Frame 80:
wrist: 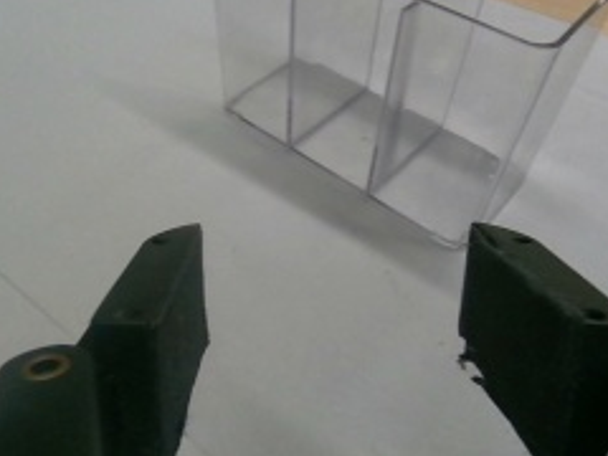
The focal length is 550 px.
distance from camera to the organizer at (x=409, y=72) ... 174 millimeters
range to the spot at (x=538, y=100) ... 158 millimeters
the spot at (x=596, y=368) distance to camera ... 73 millimeters
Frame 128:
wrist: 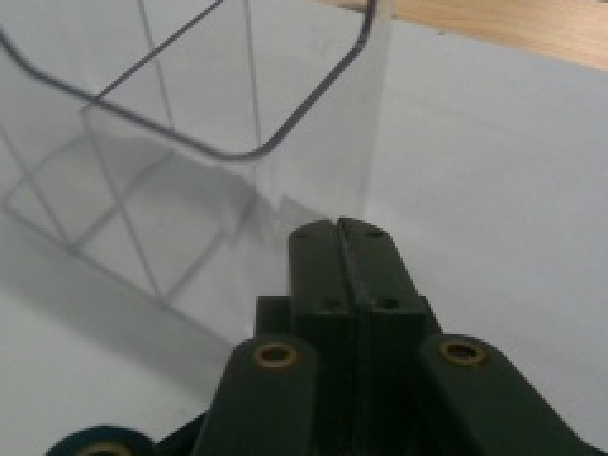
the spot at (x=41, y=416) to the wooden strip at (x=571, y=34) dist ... 307 millimeters
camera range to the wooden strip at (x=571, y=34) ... 301 millimeters
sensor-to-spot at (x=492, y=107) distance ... 236 millimeters
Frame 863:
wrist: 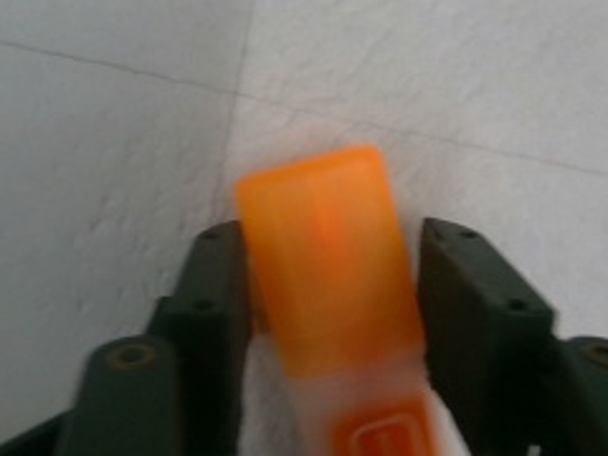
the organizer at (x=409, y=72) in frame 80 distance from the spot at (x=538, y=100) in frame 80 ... 39 millimeters
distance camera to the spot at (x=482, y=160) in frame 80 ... 182 millimeters
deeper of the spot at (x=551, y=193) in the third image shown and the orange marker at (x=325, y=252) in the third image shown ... the spot at (x=551, y=193) in the third image shown
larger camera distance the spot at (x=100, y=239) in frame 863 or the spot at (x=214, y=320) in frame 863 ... the spot at (x=100, y=239) in frame 863
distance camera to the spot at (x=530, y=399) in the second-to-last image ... 64 millimeters
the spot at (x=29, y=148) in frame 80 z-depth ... 234 millimeters
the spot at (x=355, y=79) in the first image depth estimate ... 192 millimeters
